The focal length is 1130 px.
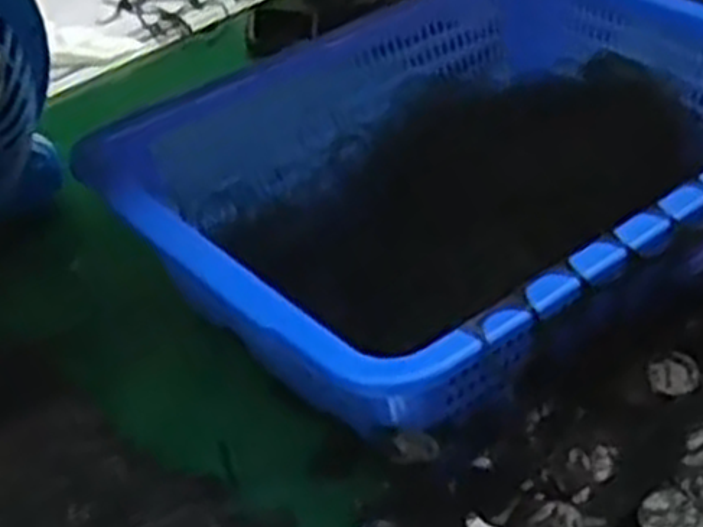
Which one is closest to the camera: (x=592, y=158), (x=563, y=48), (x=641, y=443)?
(x=641, y=443)

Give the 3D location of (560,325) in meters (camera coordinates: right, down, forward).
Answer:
(0.101, 0.030, 0.542)

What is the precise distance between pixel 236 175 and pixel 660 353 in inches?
11.43

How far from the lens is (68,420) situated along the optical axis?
0.609 m

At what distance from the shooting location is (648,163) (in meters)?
0.723

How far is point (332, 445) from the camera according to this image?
60.2 cm

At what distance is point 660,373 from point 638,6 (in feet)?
0.920

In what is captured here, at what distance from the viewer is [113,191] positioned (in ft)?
2.005

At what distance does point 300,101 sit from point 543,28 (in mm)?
189

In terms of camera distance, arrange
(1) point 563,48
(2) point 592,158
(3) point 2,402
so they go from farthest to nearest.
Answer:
1. (1) point 563,48
2. (2) point 592,158
3. (3) point 2,402

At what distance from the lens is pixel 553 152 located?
73.3 centimetres

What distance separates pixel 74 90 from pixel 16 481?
1.476 ft

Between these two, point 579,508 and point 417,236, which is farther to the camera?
point 417,236

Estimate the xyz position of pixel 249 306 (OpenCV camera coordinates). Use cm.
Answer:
(-4.7, 2.0, 52.6)

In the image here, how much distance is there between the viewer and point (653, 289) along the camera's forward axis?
565 mm

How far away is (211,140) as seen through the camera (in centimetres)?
71.6

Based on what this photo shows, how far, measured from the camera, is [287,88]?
2.406ft

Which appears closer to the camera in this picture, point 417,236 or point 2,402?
point 2,402

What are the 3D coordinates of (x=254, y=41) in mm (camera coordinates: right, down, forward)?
(-82, -190, 984)

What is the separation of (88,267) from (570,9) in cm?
39.2

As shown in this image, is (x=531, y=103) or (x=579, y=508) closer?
(x=579, y=508)

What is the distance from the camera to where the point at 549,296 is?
0.504m
